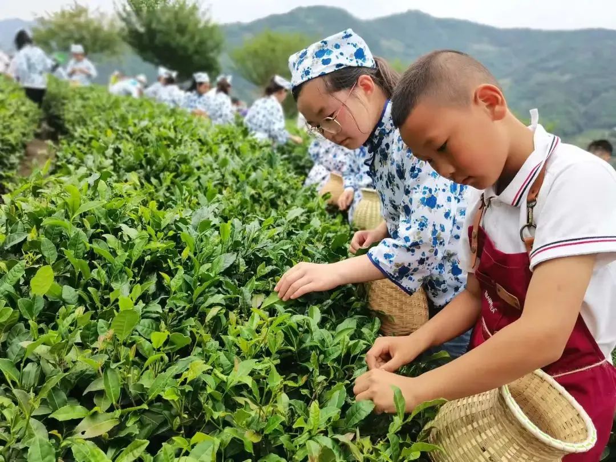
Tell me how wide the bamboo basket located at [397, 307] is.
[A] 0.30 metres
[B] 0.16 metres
B
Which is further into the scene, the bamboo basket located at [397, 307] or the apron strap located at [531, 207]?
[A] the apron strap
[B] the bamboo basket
B
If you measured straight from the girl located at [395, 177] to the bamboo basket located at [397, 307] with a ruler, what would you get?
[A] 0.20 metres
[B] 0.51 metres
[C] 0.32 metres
C
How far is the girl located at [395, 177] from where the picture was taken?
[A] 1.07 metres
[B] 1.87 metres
B
